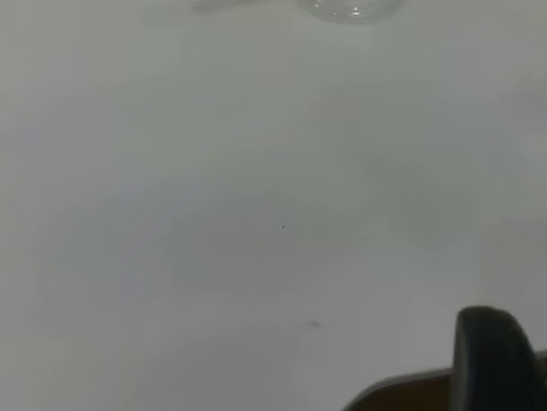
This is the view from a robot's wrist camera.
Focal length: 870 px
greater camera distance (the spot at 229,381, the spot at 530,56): the spot at 530,56
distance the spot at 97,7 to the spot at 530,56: 10.9 inches
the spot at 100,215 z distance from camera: 19.8 inches
